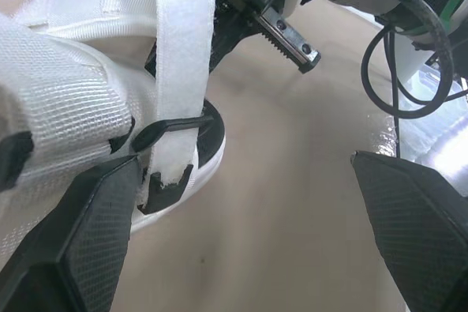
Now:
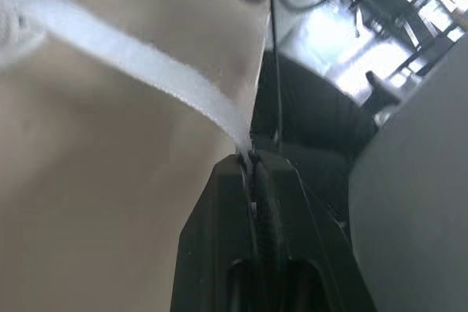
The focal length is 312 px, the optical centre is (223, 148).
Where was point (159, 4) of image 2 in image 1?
[292, 112]
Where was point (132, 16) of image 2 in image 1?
[272, 127]
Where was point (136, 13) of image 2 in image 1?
[274, 124]
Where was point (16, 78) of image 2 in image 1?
[191, 202]
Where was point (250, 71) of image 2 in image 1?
hidden
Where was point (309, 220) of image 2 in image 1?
on the gripper
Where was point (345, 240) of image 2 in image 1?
on the gripper
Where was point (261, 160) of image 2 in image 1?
on the gripper
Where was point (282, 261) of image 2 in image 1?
on the gripper
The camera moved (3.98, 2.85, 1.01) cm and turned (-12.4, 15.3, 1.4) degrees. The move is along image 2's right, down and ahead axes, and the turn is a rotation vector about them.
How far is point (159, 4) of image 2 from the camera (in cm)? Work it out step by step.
In image 1: (292, 112)
Lens distortion: small
Without the rotation = (292, 112) rotated by (12.4, -15.3, -1.4) degrees = (207, 41)
Parallax in x = 207 - 159 = 48 px
Pixels from centre = 207 - 223 = -16 px
Depth = (focal length · move right - pixels from centre · move ahead) / parallax = (312 · 3.98 - (-16) · 1.01) / 48 = (1241.76 - (-16.16)) / 48 = 1257.92 / 48 = 26.2 cm
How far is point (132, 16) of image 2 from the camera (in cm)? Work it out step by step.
In image 1: (272, 127)
Lens distortion: small
Without the rotation = (272, 127) rotated by (12.4, -15.3, -1.4) degrees = (187, 57)
Parallax in x = 187 - 132 = 55 px
Pixels from centre = 187 - 223 = -36 px
Depth = (focal length · move right - pixels from centre · move ahead) / parallax = (312 · 3.98 - (-36) · 1.01) / 55 = (1241.76 - (-36.36)) / 55 = 1278.12 / 55 = 23.2 cm
